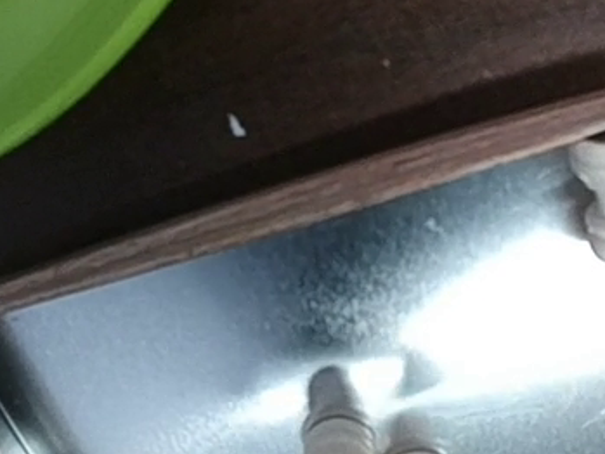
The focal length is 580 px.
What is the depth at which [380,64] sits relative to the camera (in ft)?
0.320

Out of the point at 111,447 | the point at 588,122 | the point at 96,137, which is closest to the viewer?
the point at 588,122

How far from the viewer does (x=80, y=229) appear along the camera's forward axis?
4.41 inches

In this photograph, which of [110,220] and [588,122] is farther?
[110,220]

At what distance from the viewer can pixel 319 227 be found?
10.6 cm

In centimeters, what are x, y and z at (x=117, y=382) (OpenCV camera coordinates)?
(-4.1, 3.4, 12.1)

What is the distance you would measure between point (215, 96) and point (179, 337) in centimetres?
4.9

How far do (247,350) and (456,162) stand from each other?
57mm

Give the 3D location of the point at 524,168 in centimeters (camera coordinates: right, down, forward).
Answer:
(3.9, -1.0, 9.9)

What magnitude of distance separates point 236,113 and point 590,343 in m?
0.084

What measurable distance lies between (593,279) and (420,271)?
3.5cm

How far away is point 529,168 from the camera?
0.323ft

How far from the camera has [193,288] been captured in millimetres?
112

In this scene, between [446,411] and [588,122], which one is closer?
[588,122]

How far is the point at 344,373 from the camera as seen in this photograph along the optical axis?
0.377ft

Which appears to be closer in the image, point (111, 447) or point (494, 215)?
point (494, 215)

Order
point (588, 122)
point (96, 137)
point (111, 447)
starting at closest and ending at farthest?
point (588, 122), point (96, 137), point (111, 447)

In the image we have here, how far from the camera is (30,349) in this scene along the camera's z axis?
12.0 cm

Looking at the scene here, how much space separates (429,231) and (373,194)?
0.020 metres

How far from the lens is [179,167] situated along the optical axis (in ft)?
0.348

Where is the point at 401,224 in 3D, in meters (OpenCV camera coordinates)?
(0.018, 0.000, 0.104)

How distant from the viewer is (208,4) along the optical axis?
97 millimetres
